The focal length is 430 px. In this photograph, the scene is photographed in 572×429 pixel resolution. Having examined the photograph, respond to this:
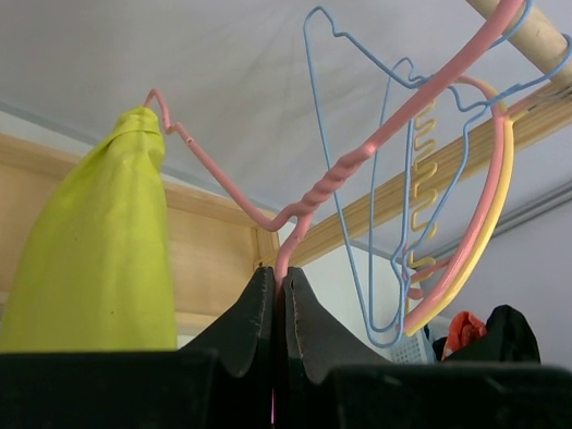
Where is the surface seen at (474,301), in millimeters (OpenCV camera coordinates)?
(466, 214, 1053)

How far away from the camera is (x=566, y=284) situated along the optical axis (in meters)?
0.901

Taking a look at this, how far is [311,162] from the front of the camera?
82.4 centimetres

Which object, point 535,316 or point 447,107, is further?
point 535,316

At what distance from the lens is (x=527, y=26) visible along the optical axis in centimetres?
32.5

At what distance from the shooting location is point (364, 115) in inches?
28.91

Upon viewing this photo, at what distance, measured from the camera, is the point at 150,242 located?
24.5 cm

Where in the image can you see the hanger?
(358, 161)

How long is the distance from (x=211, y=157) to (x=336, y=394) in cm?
78.4

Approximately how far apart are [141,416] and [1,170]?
2.238ft

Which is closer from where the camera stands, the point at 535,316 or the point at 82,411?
the point at 82,411

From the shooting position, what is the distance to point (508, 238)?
102.9 cm

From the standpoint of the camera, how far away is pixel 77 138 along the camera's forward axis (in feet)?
2.324

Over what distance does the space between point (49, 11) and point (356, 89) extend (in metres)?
0.448

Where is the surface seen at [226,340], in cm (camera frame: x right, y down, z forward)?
(-1.2, 2.5, 8.2)

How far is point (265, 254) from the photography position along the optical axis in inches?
31.43

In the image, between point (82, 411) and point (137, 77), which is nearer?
point (82, 411)

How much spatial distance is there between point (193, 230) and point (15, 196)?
0.903 feet
